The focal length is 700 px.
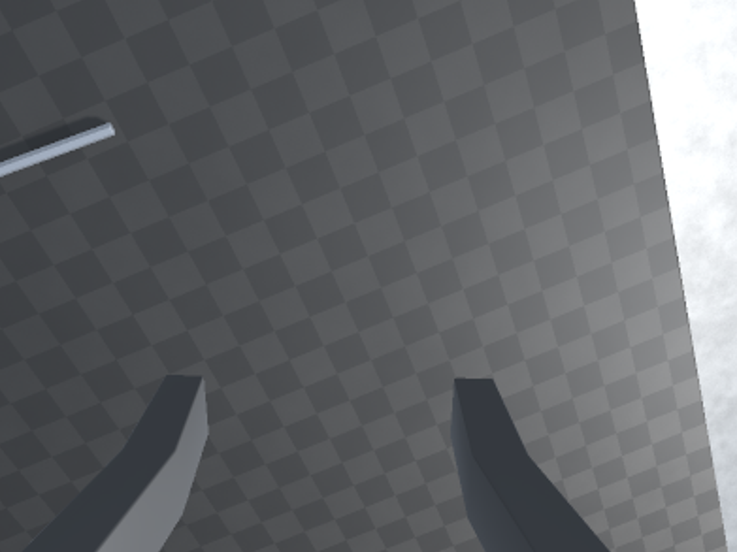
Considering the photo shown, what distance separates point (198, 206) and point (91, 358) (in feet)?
0.323

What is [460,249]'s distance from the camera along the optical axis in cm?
35.5

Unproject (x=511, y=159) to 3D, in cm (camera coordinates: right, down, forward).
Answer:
(6.8, -5.6, 33.7)

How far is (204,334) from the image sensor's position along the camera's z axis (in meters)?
0.350

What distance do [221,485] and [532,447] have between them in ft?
0.601

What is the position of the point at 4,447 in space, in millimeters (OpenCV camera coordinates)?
(-189, 89, 359)

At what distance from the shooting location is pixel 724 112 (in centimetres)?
114.6

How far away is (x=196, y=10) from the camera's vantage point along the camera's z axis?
280mm

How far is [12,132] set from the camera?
0.288 m

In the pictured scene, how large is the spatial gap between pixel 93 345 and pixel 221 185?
0.105m

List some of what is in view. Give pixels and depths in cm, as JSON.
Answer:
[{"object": "hex key", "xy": [2, 170], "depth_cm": 29.0}]

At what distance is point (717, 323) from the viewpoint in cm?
134.6

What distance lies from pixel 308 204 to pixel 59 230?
0.375 ft

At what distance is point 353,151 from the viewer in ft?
1.052

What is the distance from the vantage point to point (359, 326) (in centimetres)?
36.5
